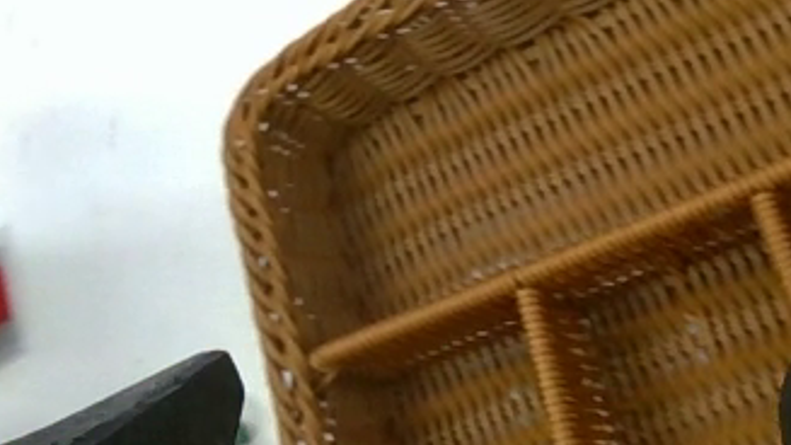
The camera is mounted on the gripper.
How far forward must the end effector still travel before its fingertips come level with the divider junction at pixel (533, 296), in centimetres? Leave out the unit.
11.4
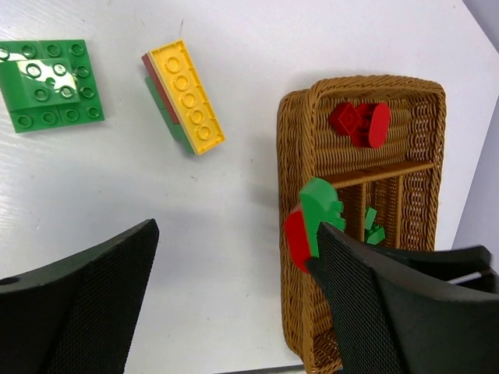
How far forward must the end effector still travel before its fingertips come level with the yellow lego at pixel (185, 95), in centimetres? Leave out the unit.
15.4
